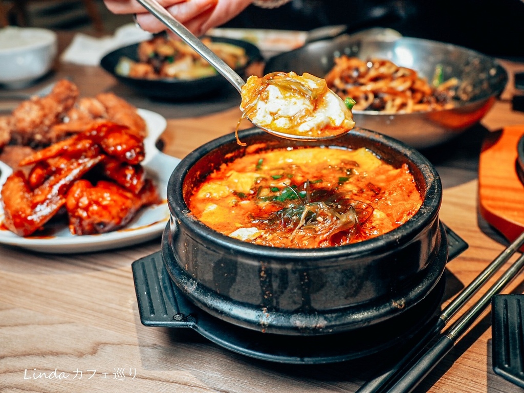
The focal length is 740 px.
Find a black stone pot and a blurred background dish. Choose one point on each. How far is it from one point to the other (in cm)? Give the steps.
Black stone pot: at (304, 270), depth ≈ 42.6 cm
Blurred background dish: at (426, 66), depth ≈ 77.8 cm
Offset across the image ≈ 23.2 cm
Depth offset = 77.8 - 42.6 = 35.2 cm
Straight-line distance = sqrt(offset across the image^2 + depth offset^2) = sqrt(23.2^2 + 35.2^2) = 42.2 cm
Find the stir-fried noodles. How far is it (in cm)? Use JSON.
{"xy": [389, 86], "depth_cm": 70.6}
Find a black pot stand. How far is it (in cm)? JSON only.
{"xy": [281, 346], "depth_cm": 44.9}
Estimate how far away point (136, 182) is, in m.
0.581
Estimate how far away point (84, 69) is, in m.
0.969
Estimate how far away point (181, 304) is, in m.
0.473
